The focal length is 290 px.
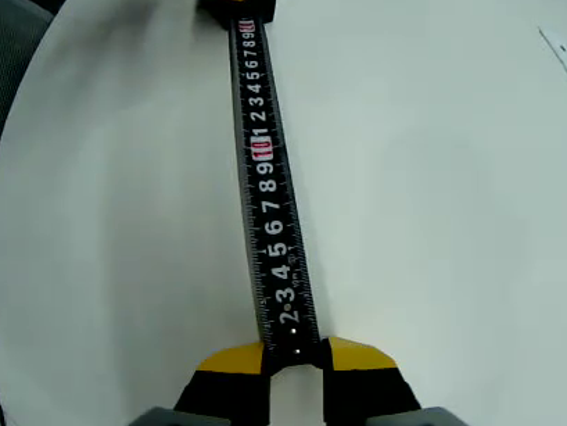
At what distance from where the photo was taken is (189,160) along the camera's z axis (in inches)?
6.12

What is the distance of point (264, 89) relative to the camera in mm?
140

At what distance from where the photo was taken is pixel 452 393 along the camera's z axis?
11.4 cm

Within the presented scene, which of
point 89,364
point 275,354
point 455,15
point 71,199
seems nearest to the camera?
point 275,354

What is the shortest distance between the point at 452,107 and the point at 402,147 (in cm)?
5.2

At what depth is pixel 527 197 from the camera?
0.137 m

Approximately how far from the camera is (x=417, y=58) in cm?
16.7

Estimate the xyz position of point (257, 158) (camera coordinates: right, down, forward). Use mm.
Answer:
(-12, -24, 128)

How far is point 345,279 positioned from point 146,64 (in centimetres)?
19.8

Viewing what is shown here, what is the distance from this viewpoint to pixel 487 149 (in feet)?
0.482

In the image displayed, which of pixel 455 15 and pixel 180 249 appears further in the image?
pixel 455 15

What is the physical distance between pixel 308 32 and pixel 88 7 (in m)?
0.280

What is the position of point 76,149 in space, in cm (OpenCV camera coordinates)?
(-14.5, -4.3, 16.5)

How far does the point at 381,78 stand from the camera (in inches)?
6.41

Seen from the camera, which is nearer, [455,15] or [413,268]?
[413,268]

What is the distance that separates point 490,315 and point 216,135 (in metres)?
0.182

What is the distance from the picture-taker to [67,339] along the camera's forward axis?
13.2cm

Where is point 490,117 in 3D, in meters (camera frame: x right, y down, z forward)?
(0.137, -0.063, 0.153)

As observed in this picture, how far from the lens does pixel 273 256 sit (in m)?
0.118

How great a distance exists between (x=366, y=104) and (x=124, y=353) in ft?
0.644

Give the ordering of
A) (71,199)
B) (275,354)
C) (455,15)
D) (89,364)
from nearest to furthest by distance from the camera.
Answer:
1. (275,354)
2. (89,364)
3. (71,199)
4. (455,15)

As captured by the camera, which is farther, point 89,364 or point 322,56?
point 322,56

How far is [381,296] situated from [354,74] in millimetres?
131
